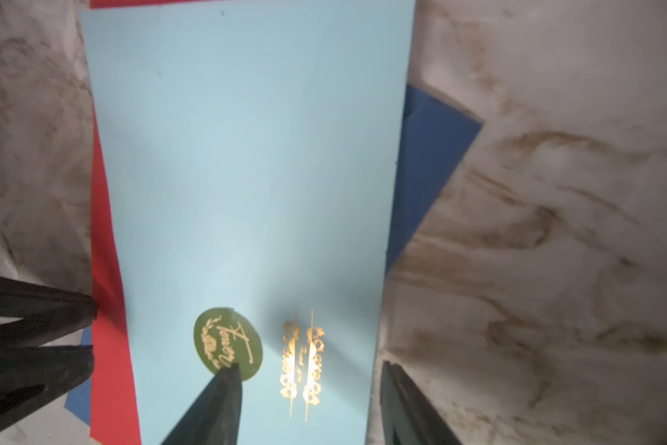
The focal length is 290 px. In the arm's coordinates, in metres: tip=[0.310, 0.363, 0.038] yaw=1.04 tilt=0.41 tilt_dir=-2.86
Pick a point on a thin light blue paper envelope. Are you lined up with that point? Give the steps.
Thin light blue paper envelope: pixel (249, 95)
Going straight down, the gripper lands at: (323, 357)
Gap right in the image ≈ -0.022 m
Gap up in the image ≈ 0.083 m
Image right, in the arm's axes = (cos(yaw), sin(yaw)) = (cos(1.04), sin(1.04)) = (0.506, 0.862)
Image up, in the arm's axes = (-sin(yaw), cos(yaw)) = (-0.862, 0.506)
Move = gap right × image right + gap up × image up = -0.022 × (0.506, 0.862) + 0.083 × (-0.862, 0.506) = (-0.083, 0.023) m
Target = tip + move = (0.310, 0.363) + (-0.083, 0.023) = (0.227, 0.386) m
Length of the move = √((-0.083)² + 0.023²) = 0.086 m
Lined up (within 0.02 m)? 0.086 ≥ 0.02, so no
